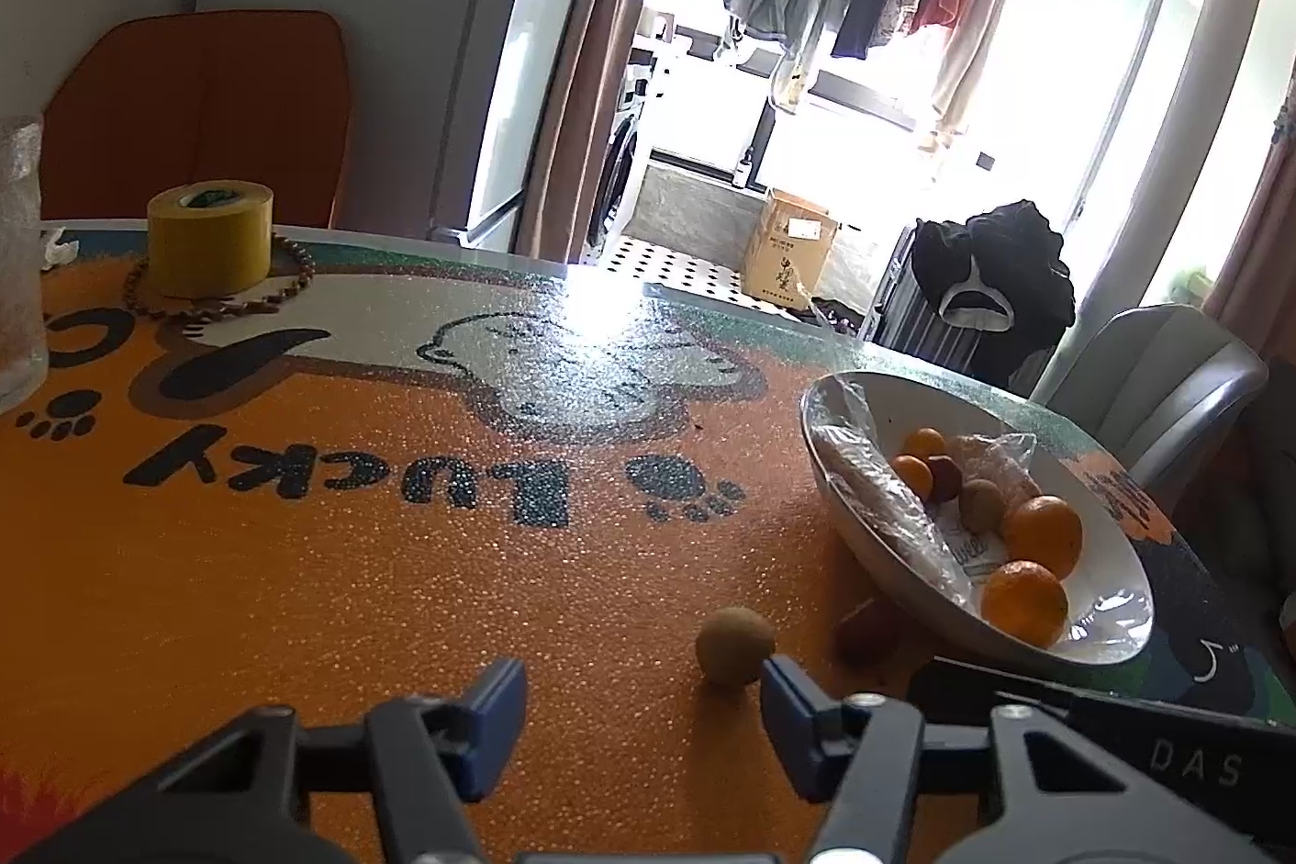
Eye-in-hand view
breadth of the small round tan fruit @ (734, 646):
0.025 m.
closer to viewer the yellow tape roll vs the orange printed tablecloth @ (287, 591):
The orange printed tablecloth.
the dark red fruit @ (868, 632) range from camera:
0.228 m.
